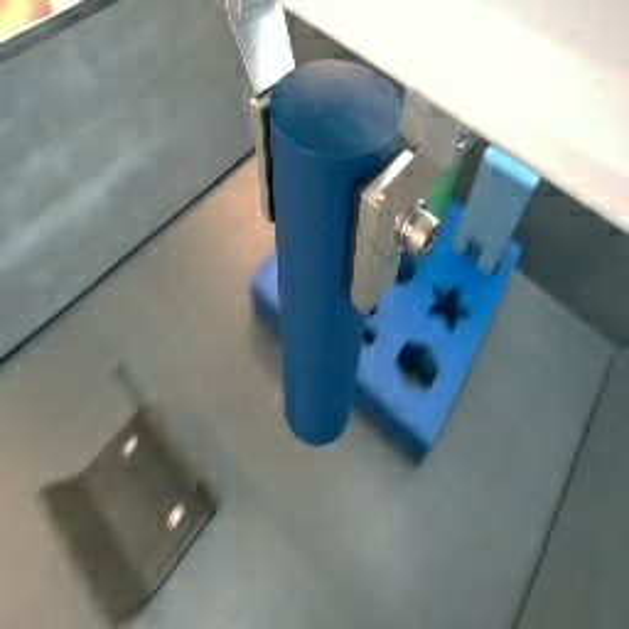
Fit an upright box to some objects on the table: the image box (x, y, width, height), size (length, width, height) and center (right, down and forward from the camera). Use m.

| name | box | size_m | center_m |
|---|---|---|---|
| metal bracket | [42, 408, 174, 214] | [0.118, 0.104, 0.051] | [-0.171, 0.128, 0.349] |

